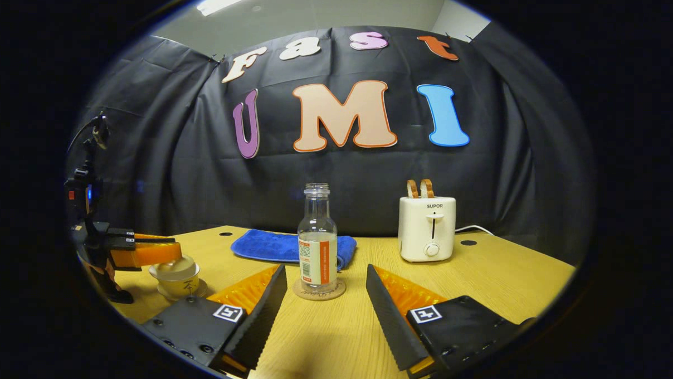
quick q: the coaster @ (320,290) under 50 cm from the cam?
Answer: yes
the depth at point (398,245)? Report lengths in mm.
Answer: 466 mm
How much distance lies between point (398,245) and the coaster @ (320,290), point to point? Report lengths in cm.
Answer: 30.3 cm
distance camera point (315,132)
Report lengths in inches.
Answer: 24.6 in
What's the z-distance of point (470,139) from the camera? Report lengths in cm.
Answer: 48.7 cm
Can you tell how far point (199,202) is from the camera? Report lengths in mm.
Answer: 746 mm
